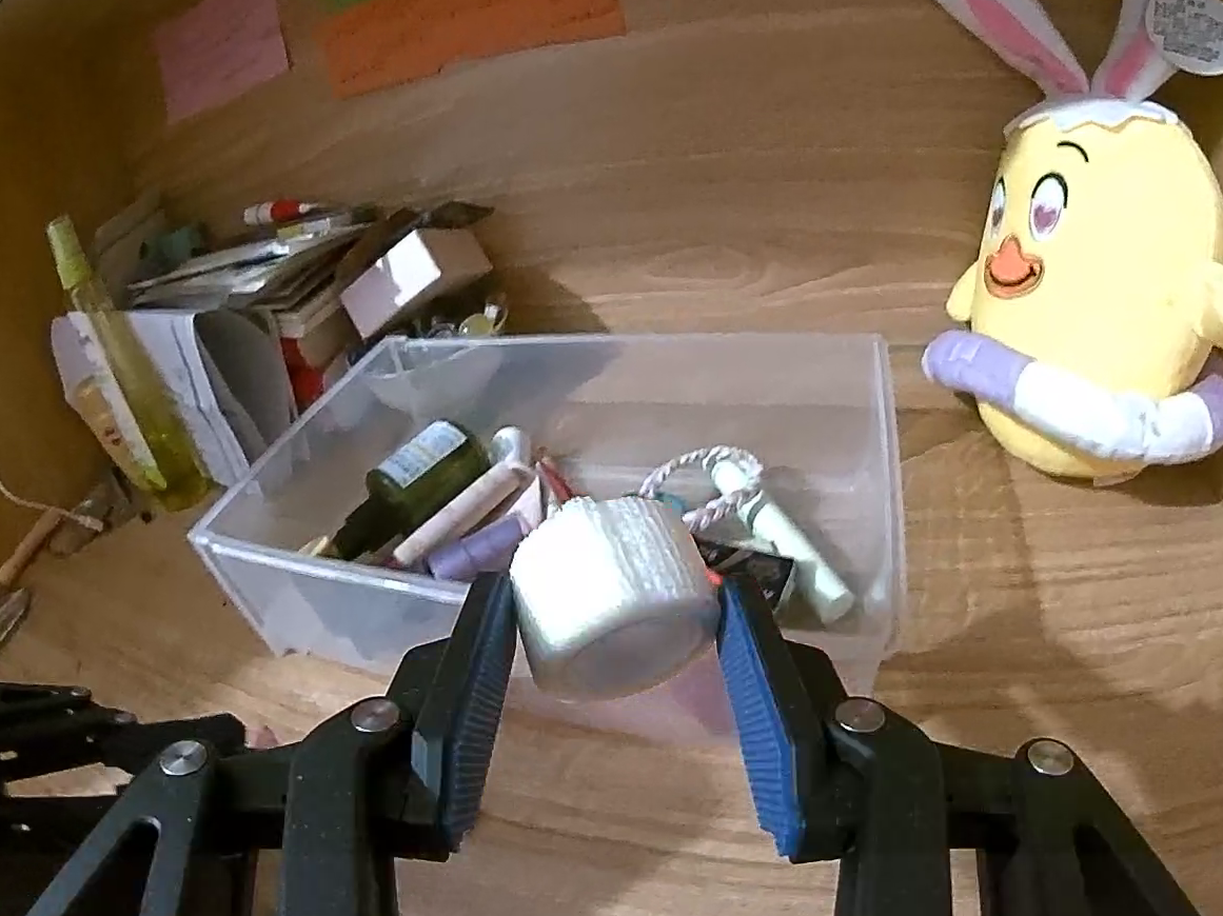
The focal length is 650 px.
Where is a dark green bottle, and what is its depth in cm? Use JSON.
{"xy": [442, 458], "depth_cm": 30.6}
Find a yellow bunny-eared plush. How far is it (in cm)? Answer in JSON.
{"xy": [1104, 273], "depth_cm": 19.4}
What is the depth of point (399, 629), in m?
0.212
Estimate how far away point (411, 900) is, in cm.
16.8
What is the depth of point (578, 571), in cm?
11.0
